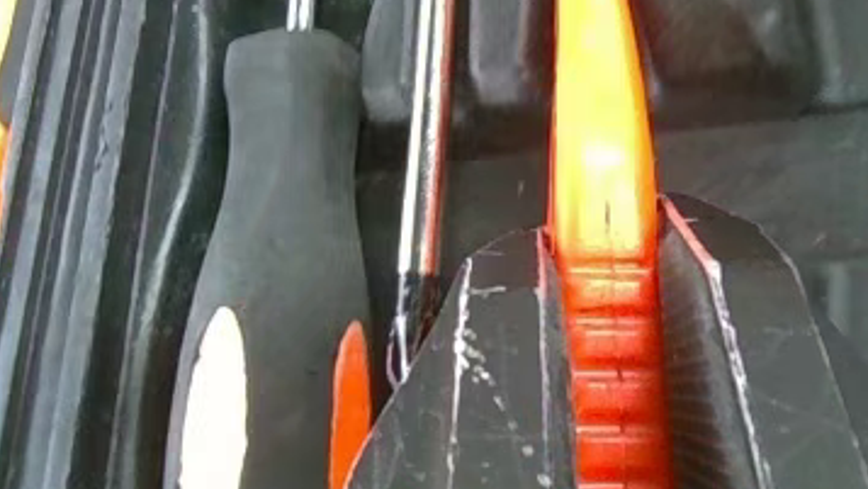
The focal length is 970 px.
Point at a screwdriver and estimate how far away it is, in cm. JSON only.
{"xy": [261, 443], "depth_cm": 11.0}
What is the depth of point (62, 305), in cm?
12.6
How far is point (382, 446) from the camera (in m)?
0.065
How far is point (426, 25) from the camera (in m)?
0.126
